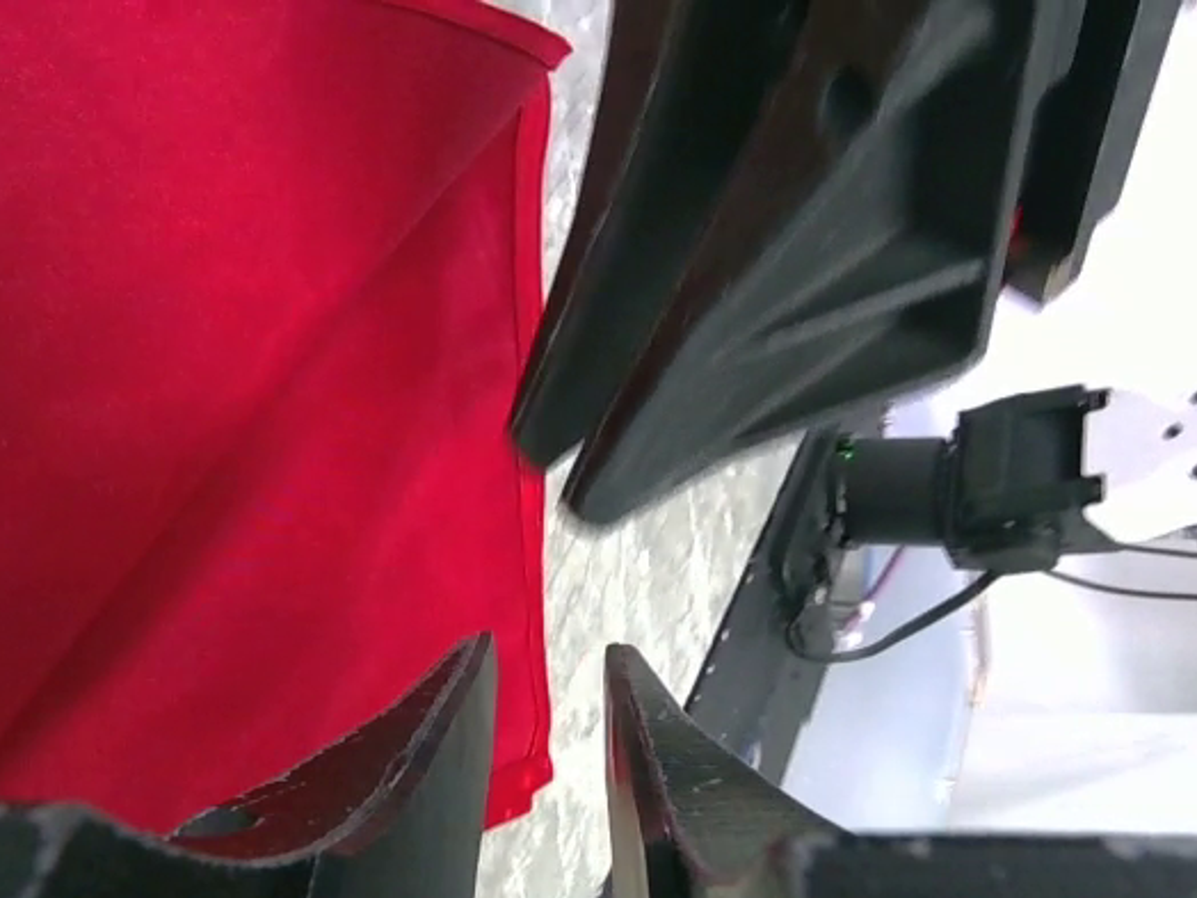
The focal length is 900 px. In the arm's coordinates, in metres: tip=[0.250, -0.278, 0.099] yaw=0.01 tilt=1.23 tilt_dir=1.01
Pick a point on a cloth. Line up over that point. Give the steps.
Cloth: pixel (197, 261)
Spot straight below the gripper: (236, 637)
Error right in the picture ≈ -0.013 m
Error up in the picture ≈ 0.079 m
Picture right, in the arm's axes = (cos(yaw), sin(yaw)) = (cos(0.01), sin(0.01)) = (1.000, 0.010)
Picture up, in the arm's axes = (-sin(yaw), cos(yaw)) = (-0.010, 1.000)
Move = error right · picture right + error up · picture up = -0.013 · (1.000, 0.010) + 0.079 · (-0.010, 1.000) = (-0.014, 0.079) m
Target = tip + move = (0.250, -0.278) + (-0.014, 0.079) = (0.236, -0.199) m
Distance to move = √((-0.014)² + 0.079²) = 0.080 m
Lined up before the move (within 0.02 m)? 0.080 ≥ 0.02, so no
